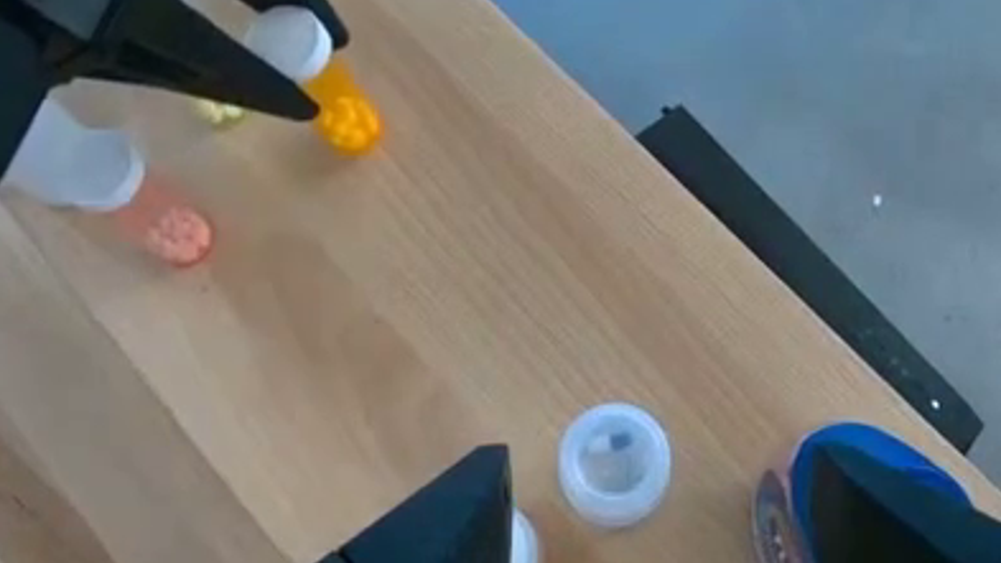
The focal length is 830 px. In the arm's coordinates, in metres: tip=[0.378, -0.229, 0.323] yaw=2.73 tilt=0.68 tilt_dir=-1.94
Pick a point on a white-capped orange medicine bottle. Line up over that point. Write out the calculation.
White-capped orange medicine bottle: at (347, 123)
Where the gripper would land: (643, 558)
Error right in the image ~ -0.112 m
Error up in the image ~ 0.161 m
Image right, in the arm's axes = (cos(yaw), sin(yaw)) = (cos(2.73), sin(2.73)) = (-0.916, 0.400)
Image up, in the arm's axes = (-sin(yaw), cos(yaw)) = (-0.400, -0.916)
Move = error right * image right + error up * image up = -0.112 * (-0.916, 0.400) + 0.161 * (-0.400, -0.916) = (0.038, -0.192) m
New position = tip + move = (0.378, -0.229) + (0.038, -0.192) = (0.416, -0.421) m
Distance to move = sqrt(0.038**2 + (-0.192)**2) = 0.196 m
Lined up before the move (within 0.02 m)? 0.196 >= 0.02, so no
